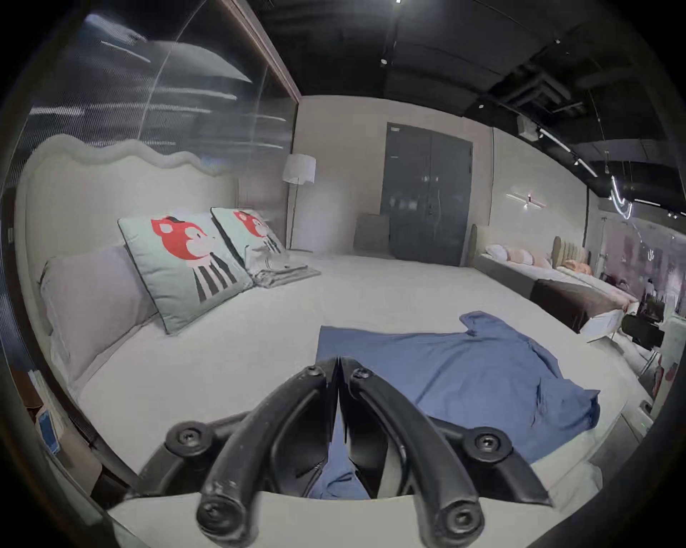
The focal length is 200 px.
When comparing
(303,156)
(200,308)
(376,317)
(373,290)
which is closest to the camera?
(200,308)

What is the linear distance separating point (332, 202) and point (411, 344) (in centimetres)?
268.8

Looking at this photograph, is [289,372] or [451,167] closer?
[289,372]

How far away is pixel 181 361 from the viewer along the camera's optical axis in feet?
1.044

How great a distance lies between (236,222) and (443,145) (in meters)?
3.143

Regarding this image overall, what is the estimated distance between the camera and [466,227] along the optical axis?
2843 mm

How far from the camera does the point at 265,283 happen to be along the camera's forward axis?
75.9 cm

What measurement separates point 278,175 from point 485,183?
10.484 feet

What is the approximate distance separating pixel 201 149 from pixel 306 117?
2277 mm

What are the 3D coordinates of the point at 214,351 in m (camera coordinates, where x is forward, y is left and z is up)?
(0.376, 0.290, -0.176)

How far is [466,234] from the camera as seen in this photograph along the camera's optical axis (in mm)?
2876

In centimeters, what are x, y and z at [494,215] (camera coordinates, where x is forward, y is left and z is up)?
(271.5, -254.3, 98.2)

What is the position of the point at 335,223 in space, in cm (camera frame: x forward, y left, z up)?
(292.9, 12.0, 74.3)

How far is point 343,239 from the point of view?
2.992 meters

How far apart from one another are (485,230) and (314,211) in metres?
2.681

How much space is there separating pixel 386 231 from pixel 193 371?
7.006 feet

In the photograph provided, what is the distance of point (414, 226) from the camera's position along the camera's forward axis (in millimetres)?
2902

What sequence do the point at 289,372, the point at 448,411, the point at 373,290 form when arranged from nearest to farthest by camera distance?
the point at 448,411, the point at 289,372, the point at 373,290

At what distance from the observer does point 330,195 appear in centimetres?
281.8

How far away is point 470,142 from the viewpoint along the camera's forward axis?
242.9 centimetres

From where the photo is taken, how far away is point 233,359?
36.9 cm

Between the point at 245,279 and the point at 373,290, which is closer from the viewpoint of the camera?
the point at 245,279
